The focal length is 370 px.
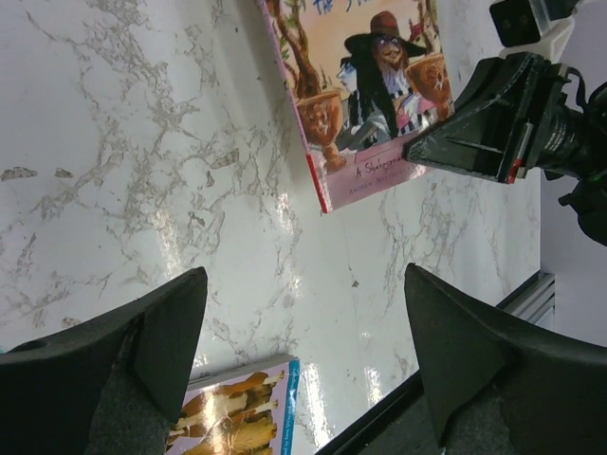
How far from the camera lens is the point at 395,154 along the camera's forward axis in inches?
11.38

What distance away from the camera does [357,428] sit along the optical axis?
0.41m

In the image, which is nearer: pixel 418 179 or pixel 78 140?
pixel 78 140

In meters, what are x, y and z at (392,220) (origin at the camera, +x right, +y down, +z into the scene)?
(0.093, -0.009, 0.415)

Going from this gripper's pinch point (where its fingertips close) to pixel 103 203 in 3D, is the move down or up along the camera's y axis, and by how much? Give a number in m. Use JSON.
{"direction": "up", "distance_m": 0.035}

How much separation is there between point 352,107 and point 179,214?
0.476 ft

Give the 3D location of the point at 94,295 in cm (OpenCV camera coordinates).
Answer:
(-13.5, 4.2, 23.2)

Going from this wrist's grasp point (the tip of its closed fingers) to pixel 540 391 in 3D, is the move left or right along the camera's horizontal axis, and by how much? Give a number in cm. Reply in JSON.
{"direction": "right", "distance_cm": 4.1}

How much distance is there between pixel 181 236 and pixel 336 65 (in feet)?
0.53

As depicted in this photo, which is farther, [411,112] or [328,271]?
[328,271]

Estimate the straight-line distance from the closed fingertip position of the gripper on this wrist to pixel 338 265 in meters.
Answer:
0.22

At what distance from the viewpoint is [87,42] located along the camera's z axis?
0.714 feet

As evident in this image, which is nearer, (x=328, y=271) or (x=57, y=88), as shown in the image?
(x=57, y=88)

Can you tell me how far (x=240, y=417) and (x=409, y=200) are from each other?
286mm

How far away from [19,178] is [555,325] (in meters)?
0.96

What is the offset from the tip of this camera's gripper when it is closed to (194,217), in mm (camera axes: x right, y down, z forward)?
(-81, -27, 120)

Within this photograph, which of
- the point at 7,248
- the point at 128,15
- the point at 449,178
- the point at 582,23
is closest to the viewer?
the point at 7,248

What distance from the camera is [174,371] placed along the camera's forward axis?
4.37 inches

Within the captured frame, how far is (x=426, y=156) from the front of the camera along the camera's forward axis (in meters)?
0.29

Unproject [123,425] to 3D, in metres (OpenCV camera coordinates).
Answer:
(-0.041, 0.044, 0.082)

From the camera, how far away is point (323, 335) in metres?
0.36

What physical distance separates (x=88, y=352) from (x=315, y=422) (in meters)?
0.34

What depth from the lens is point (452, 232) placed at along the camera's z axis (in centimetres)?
50.0

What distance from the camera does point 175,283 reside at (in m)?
0.12

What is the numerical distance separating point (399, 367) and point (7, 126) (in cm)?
43.4

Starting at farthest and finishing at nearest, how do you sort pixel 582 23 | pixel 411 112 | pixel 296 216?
pixel 582 23 > pixel 296 216 > pixel 411 112

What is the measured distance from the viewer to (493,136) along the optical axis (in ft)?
1.00
